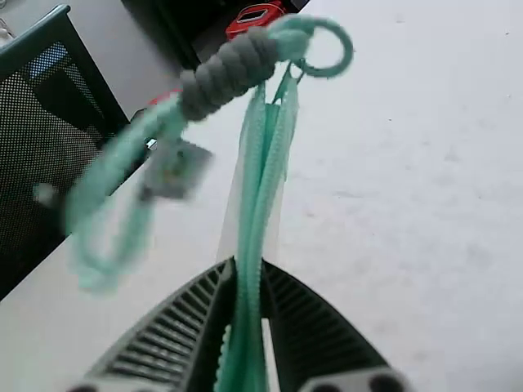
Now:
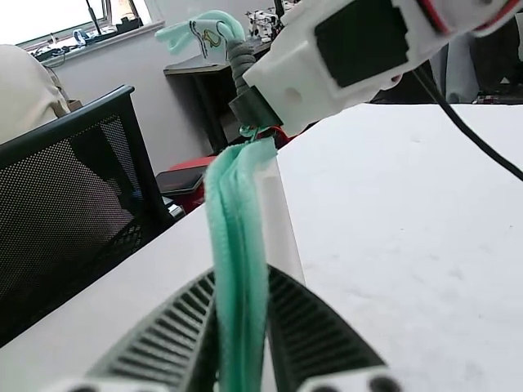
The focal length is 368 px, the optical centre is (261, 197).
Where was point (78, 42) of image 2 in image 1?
out of view
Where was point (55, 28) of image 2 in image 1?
out of view
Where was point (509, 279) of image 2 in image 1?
[510, 155]
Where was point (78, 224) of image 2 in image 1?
[48, 172]
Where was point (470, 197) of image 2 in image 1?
[463, 73]
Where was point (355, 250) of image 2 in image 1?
[340, 151]
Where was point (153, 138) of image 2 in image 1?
[124, 75]
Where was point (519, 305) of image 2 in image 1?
[522, 180]
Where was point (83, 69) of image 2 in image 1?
[32, 8]
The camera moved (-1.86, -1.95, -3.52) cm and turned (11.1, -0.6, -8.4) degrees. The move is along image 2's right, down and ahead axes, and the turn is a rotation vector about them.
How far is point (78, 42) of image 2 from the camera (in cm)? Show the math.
Match in image 1: out of view, so can't triangulate
Depth by eye ≈ 206.7 cm
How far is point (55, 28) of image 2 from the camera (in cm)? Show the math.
Match in image 1: out of view, so can't triangulate
Depth by eye ≈ 200.3 cm
